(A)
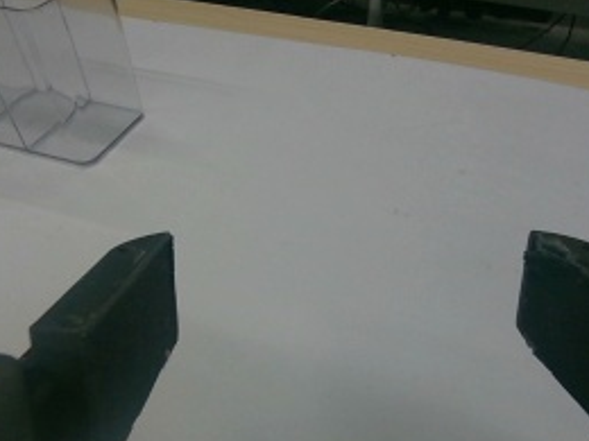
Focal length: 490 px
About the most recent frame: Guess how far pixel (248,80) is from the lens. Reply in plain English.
Depth: 34.1 centimeters.
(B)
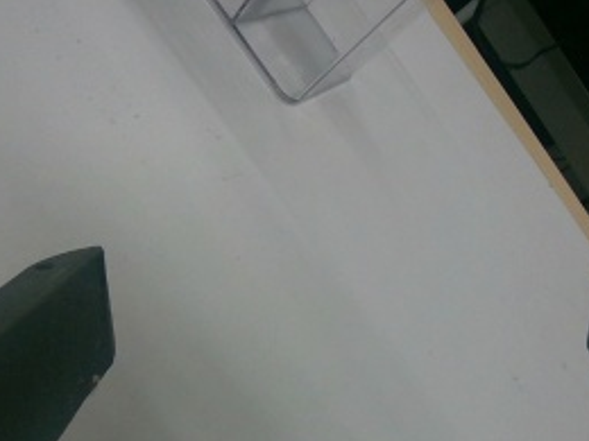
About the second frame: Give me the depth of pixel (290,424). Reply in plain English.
The camera is 15.5 centimeters from pixel (290,424).
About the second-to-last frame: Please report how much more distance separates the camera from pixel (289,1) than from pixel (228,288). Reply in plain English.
About 140.6 centimeters.
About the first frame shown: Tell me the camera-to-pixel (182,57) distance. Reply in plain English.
Close to 36.4 centimeters.
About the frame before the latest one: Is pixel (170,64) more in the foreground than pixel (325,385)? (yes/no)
no
